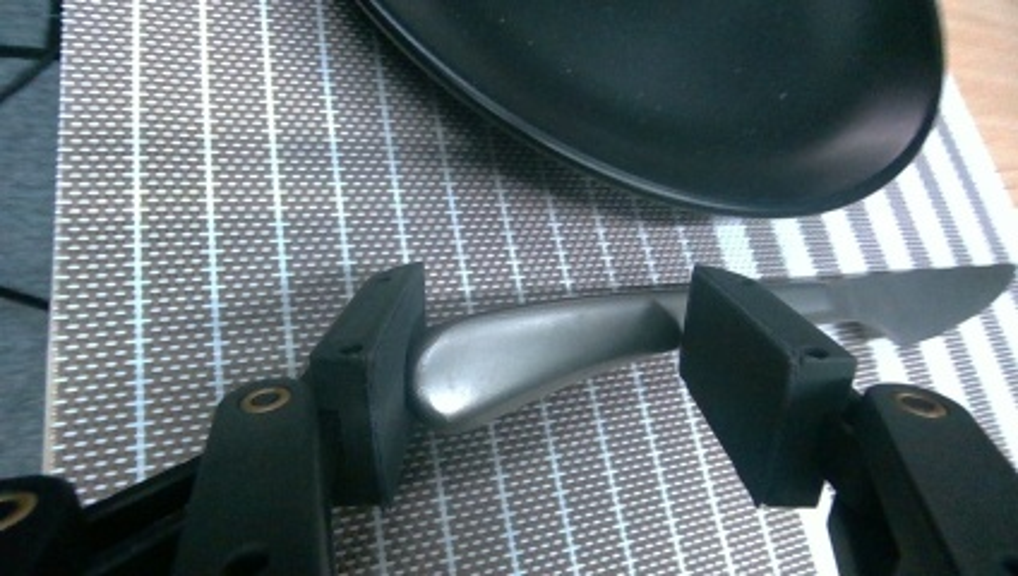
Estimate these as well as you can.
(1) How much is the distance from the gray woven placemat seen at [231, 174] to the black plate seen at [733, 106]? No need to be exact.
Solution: 0.14 m
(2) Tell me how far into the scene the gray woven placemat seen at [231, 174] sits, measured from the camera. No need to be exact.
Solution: 0.11 m
